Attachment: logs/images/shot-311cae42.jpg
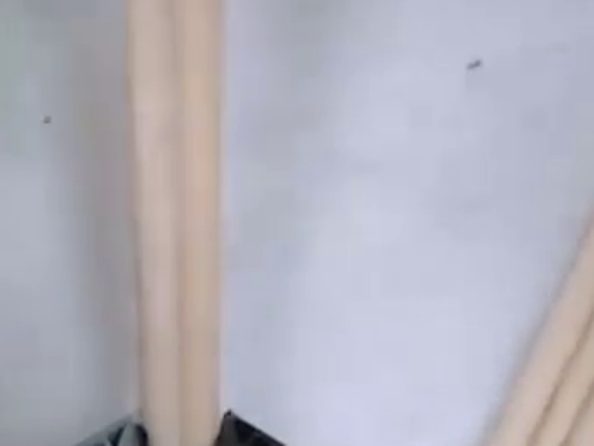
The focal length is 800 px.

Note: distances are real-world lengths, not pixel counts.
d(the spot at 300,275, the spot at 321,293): 0.5 cm
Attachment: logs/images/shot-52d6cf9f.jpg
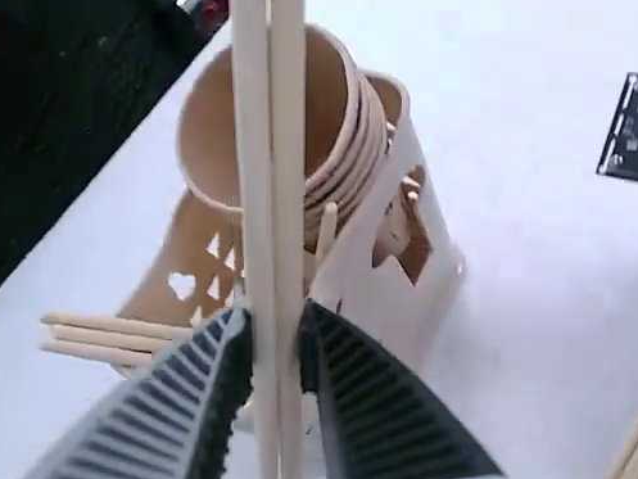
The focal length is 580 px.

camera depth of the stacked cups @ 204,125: 21.5 cm
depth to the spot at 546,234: 33.1 cm
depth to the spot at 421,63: 39.5 cm
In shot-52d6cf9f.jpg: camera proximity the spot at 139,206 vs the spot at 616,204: the spot at 616,204
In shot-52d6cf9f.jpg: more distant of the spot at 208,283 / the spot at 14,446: the spot at 14,446
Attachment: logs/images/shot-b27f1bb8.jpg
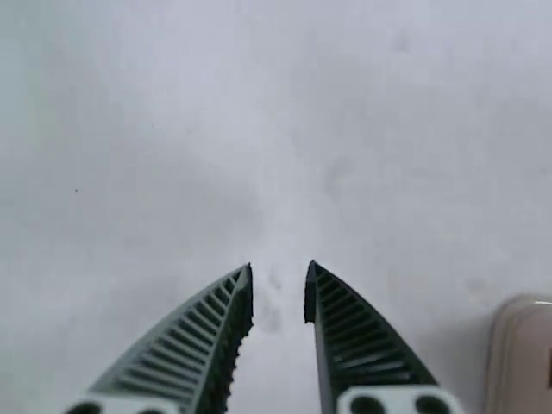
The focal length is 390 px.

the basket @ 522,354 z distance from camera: 14.0 cm
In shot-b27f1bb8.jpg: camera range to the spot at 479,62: 15.3 cm
